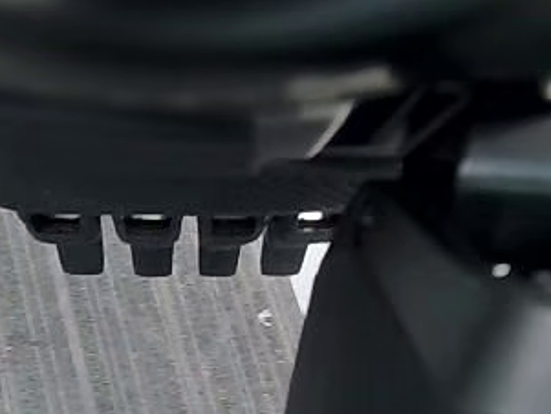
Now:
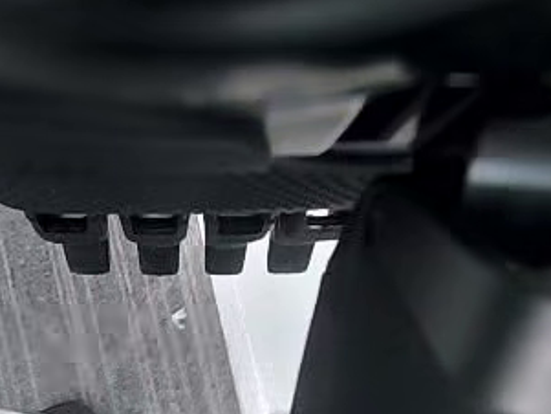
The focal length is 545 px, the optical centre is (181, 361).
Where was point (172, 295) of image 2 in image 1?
[258, 297]
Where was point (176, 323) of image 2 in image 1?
[263, 321]
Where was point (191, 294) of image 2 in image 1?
[273, 296]
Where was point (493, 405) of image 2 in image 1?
on the gripper
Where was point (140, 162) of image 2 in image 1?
on the gripper
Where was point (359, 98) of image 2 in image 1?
on the gripper
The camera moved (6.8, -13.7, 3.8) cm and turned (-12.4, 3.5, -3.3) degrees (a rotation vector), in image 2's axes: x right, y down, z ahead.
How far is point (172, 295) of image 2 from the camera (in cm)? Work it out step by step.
In image 1: (258, 297)
Lens distortion: small
Corrected for the turn = (258, 297) rotated by (12.4, -3.5, 3.3) degrees = (234, 177)
Disparity in y = 177 - 295 = -118 px
Pixels from centre = 177 - 361 = -184 px
Depth = (focal length * move down - pixels from centre * move ahead) / disparity = (545 * (-13.7) - (-184) * 3.8) / (-118) = (-7466.5 - (-699.2)) / (-118) = -6767.3 / (-118) = 57.4 cm
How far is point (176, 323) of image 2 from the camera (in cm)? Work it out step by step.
In image 1: (263, 321)
Lens distortion: small
Corrected for the turn = (263, 321) rotated by (12.4, -3.5, 3.3) degrees = (237, 203)
Disparity in y = 203 - 323 = -120 px
Pixels from centre = 203 - 361 = -158 px
Depth = (focal length * move down - pixels from centre * move ahead) / disparity = (545 * (-13.7) - (-158) * 3.8) / (-120) = (-7466.5 - (-600.4)) / (-120) = -6866.1 / (-120) = 57.2 cm
